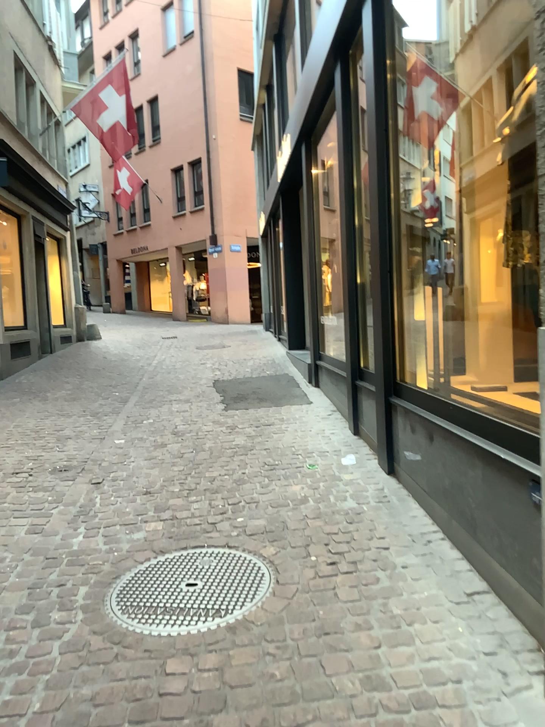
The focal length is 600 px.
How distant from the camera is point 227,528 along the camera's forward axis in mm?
3168

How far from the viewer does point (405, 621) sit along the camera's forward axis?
2.21 meters

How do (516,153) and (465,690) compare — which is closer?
(465,690)

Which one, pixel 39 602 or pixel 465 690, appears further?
pixel 39 602

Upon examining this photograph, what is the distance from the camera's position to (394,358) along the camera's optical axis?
3.76m

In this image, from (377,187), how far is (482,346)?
1.20m

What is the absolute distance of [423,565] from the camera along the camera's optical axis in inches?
103

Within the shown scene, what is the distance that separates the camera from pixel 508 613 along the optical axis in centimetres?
220

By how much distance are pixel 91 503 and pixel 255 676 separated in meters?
1.99

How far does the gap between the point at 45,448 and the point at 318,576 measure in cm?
305

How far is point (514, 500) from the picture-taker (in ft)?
7.09

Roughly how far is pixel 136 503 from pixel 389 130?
2729mm

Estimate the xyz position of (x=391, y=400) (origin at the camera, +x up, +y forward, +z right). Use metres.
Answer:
(-0.28, 3.71, 0.74)

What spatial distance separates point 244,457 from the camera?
14.4 feet

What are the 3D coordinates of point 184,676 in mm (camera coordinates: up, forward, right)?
(-1061, 1997, -288)

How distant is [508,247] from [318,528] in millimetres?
1689

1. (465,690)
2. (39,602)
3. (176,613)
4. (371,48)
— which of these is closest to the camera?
(465,690)

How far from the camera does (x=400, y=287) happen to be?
147 inches

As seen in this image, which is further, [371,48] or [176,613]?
[371,48]

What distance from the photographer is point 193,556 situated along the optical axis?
2.87 metres

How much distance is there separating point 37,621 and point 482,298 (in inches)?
119

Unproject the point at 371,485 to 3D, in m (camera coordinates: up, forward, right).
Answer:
(-0.79, 3.67, 0.61)

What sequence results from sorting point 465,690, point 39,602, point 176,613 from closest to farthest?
point 465,690 → point 176,613 → point 39,602
